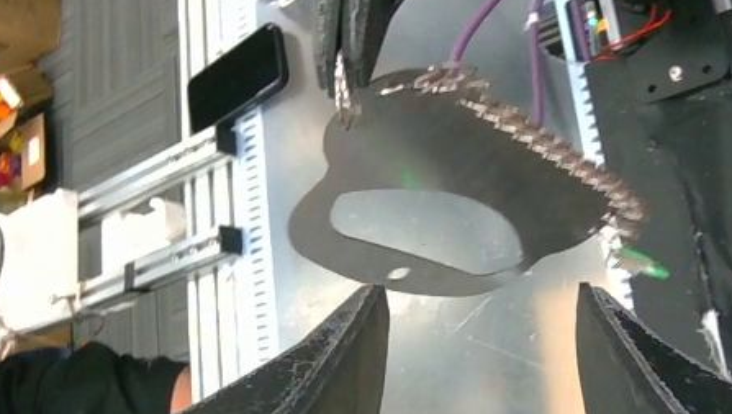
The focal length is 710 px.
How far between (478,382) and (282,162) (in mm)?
310

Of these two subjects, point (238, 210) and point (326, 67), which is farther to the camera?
point (238, 210)

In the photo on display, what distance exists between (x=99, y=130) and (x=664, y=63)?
2354mm

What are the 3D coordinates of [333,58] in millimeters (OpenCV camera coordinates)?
(-7, -35, 173)

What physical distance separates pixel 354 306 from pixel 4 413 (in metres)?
1.027

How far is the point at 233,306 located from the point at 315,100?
223 millimetres

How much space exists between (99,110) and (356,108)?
2581mm

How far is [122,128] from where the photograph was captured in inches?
97.41

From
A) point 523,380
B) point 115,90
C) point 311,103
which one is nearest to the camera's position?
point 523,380

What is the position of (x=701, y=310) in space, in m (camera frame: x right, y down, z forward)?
(0.224, 0.069, 0.440)

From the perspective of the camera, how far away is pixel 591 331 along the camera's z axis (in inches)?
4.68

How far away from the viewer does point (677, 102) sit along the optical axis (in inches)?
18.71

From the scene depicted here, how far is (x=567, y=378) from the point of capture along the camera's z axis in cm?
49.8

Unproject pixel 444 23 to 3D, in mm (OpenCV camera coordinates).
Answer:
(72, -163, 629)

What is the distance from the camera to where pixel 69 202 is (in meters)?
0.912

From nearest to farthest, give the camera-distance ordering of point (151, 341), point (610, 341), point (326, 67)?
point (610, 341) < point (326, 67) < point (151, 341)

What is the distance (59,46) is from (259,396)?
303.6 centimetres

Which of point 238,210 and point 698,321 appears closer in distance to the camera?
point 698,321

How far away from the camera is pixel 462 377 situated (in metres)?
0.555

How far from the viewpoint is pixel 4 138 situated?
9.133ft

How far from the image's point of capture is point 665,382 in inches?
3.40

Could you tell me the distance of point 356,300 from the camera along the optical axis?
13.5cm

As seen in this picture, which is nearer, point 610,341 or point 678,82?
point 610,341
